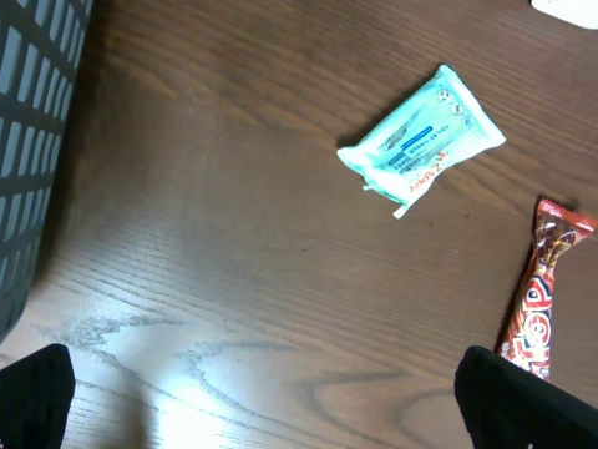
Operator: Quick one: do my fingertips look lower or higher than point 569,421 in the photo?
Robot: higher
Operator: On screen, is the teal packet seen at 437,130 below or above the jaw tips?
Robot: above
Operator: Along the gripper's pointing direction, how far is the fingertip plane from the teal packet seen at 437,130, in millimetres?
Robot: 271 mm
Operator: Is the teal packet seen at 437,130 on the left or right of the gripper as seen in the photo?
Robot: right
